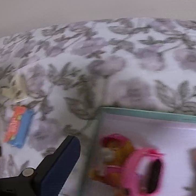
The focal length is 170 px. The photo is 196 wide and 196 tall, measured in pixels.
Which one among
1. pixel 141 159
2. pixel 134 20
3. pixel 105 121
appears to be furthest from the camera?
pixel 134 20

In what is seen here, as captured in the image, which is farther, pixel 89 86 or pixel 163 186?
pixel 89 86

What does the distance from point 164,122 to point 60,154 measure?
147mm

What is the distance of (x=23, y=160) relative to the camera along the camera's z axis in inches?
9.58

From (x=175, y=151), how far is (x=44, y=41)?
0.390m

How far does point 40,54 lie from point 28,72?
55mm

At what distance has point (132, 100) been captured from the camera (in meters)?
0.239

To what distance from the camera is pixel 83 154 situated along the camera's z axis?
22.0 centimetres

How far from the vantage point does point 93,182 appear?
19.3cm

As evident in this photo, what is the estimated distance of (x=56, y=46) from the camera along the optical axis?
0.374m

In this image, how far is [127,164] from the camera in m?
0.149

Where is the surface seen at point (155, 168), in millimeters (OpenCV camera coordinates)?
(58, 79, 165)

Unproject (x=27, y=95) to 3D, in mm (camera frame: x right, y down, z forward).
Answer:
(-145, -3, 317)

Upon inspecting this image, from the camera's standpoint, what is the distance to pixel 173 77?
0.775ft

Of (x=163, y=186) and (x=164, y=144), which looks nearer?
(x=163, y=186)

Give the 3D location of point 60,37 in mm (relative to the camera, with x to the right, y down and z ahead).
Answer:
(-102, -146, 392)

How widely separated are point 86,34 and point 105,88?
168mm

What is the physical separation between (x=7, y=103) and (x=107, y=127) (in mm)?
238

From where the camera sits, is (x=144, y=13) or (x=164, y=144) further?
(x=144, y=13)

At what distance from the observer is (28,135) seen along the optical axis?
26.6cm

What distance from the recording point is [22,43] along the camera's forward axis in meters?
0.446

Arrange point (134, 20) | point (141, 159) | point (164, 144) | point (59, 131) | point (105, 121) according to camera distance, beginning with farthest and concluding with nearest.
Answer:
point (134, 20), point (59, 131), point (105, 121), point (164, 144), point (141, 159)

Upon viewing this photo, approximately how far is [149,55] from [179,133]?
149 millimetres
